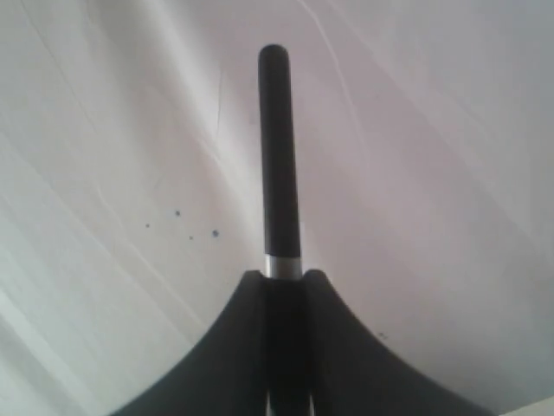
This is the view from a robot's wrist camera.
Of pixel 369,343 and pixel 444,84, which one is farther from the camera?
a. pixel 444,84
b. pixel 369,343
a.
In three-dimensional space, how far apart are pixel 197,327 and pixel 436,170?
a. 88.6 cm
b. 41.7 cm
b.
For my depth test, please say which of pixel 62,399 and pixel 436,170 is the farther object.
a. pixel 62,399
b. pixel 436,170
a.
